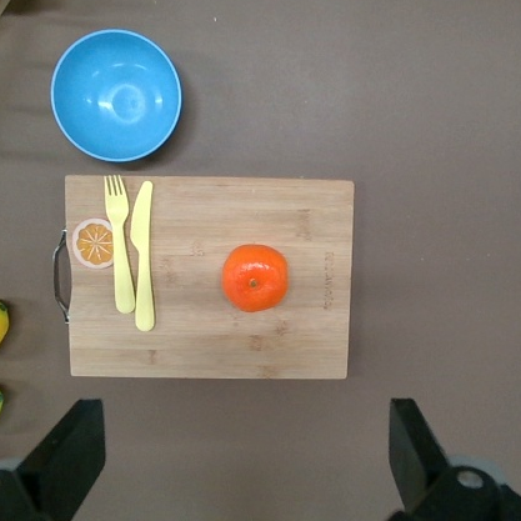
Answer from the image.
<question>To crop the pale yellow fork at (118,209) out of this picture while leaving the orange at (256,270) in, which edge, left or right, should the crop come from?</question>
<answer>Left</answer>
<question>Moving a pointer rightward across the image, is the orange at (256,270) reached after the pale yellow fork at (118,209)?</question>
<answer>Yes</answer>
